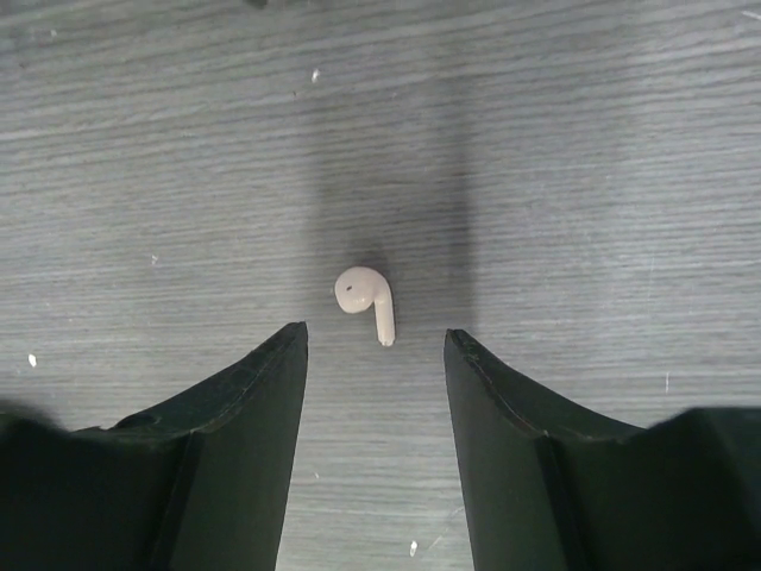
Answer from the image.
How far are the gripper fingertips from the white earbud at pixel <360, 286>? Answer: 21 millimeters.
